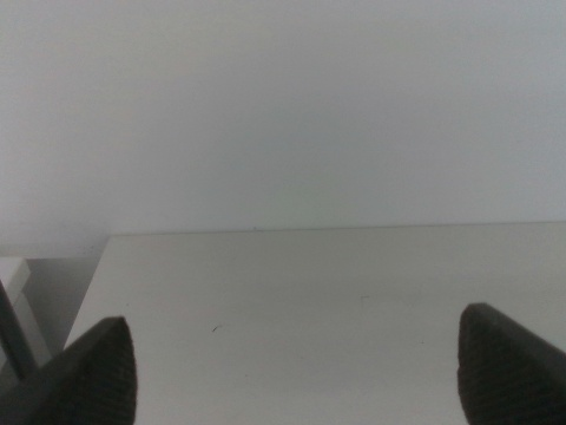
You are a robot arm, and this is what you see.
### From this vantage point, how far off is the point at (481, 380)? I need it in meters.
The distance from the camera to the point at (481, 380) is 0.108 m.

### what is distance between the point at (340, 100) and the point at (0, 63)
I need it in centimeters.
A string stretched from the point at (340, 100) to the point at (0, 63) would measure 36.2 cm.

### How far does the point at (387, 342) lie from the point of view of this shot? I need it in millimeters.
The depth of the point at (387, 342) is 508 mm.

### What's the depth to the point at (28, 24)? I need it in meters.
Measured from the camera, the point at (28, 24) is 0.545 m away.

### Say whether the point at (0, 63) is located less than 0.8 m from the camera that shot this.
yes

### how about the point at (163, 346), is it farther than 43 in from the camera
no

